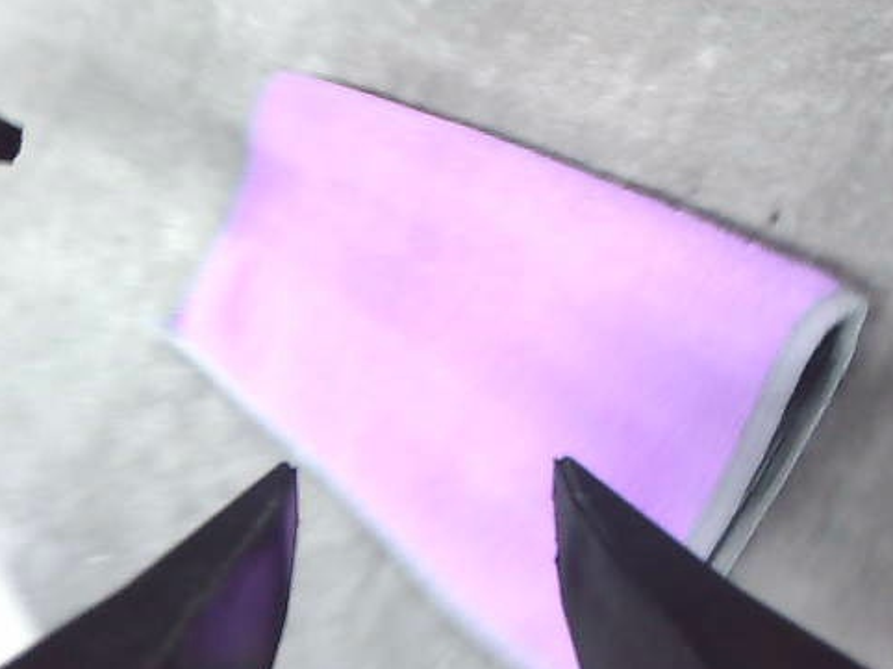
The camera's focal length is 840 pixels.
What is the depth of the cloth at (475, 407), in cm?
24.9
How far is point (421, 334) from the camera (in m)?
0.27
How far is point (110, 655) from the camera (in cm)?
7.5
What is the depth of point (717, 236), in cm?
21.4
